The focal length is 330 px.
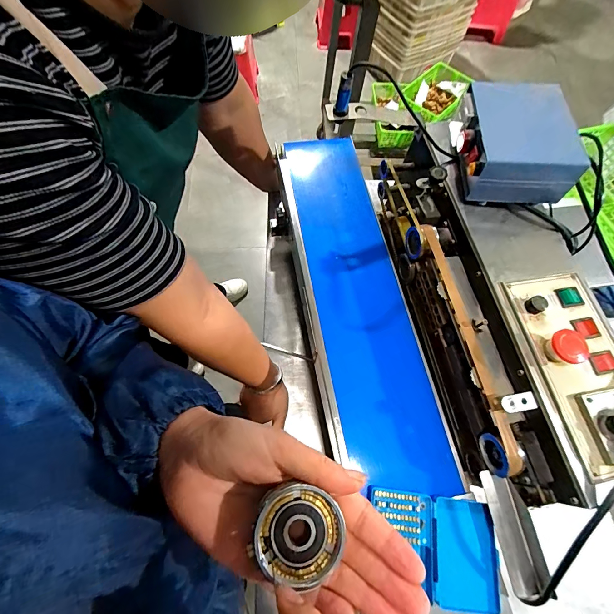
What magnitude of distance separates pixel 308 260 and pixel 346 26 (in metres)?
1.686

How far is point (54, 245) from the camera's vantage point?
0.226 m

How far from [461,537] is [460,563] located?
0.082 feet

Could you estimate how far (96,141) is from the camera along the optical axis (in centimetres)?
22.8

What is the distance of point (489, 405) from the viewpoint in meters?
0.387

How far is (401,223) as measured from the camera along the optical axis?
1.725ft

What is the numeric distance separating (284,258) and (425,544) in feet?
1.743

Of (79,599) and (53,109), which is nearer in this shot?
(79,599)

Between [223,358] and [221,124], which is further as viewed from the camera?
[221,124]

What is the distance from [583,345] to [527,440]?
123 mm

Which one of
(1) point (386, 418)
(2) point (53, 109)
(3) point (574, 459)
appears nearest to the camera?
(2) point (53, 109)

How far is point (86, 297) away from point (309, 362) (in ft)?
1.334

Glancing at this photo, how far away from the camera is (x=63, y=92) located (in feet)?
0.661

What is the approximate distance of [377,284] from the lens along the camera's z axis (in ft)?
1.677

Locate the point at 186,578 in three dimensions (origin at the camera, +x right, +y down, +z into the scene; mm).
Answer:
(-76, 170, 207)

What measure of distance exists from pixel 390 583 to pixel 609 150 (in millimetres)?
1035

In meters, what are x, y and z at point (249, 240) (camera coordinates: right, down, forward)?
(-0.272, -0.310, 1.552)

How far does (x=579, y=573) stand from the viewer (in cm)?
54.3

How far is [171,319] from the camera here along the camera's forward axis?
0.338 meters

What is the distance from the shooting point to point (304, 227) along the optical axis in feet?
1.840

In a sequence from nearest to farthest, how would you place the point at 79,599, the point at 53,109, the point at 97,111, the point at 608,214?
1. the point at 79,599
2. the point at 53,109
3. the point at 97,111
4. the point at 608,214

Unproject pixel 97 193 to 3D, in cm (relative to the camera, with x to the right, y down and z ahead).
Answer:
(-14.4, -7.8, 22.8)

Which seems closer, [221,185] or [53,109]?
[53,109]
